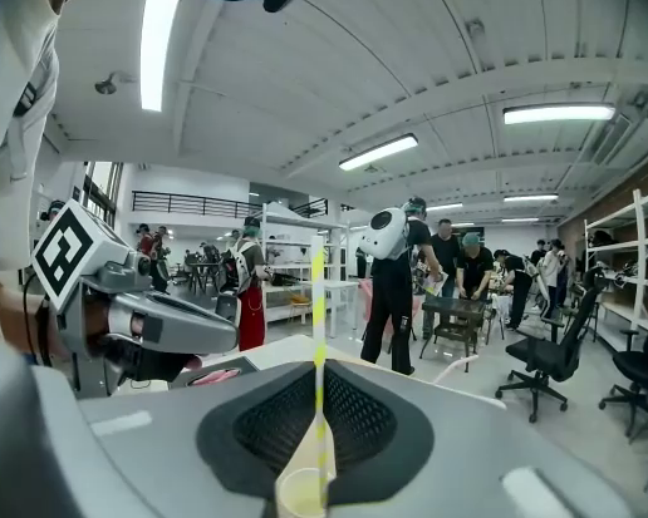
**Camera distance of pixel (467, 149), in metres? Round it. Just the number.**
2.5

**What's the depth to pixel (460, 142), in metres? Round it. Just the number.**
2.3

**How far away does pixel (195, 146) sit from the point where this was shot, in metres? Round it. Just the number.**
2.5

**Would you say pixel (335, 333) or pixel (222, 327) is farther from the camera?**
pixel (335, 333)

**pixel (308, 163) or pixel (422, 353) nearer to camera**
pixel (422, 353)

